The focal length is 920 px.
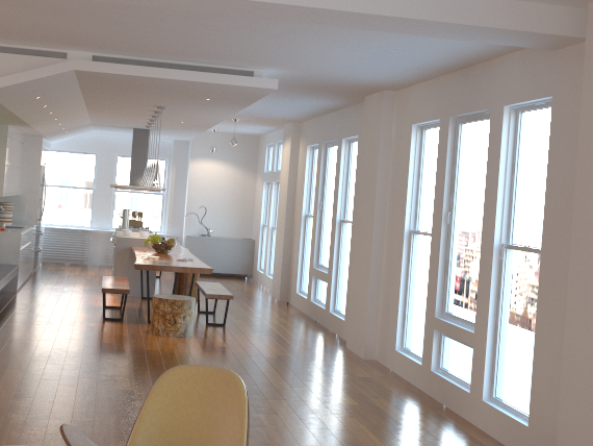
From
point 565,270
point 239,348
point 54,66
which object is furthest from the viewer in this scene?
point 239,348

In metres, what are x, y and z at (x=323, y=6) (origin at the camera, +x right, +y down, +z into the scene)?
(0.15, -1.21, 5.15)

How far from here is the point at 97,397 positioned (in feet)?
22.1

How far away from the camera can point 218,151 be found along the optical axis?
57.8 feet

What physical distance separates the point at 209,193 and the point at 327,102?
23.5 feet

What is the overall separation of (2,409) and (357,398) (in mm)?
2762

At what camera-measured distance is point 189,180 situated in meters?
17.5

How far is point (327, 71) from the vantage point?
323 inches

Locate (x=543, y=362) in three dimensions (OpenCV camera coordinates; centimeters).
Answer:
(155, 87, 585)

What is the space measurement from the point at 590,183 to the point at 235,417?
2.41 meters

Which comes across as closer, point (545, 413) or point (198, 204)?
point (545, 413)

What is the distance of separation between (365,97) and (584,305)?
5146 millimetres

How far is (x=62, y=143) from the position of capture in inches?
691

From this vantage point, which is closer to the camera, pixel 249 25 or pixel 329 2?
pixel 329 2

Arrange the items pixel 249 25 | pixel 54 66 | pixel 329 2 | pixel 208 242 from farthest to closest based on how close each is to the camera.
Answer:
1. pixel 208 242
2. pixel 54 66
3. pixel 249 25
4. pixel 329 2

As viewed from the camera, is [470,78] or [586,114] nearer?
[586,114]

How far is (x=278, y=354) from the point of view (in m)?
9.20

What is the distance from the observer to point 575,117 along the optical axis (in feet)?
18.5

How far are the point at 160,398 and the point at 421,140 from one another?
505cm

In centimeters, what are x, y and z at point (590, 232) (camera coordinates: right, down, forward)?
(162, 5, 514)

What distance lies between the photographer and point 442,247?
777 cm

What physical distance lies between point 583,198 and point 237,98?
4780 mm

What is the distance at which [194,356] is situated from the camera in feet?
28.6
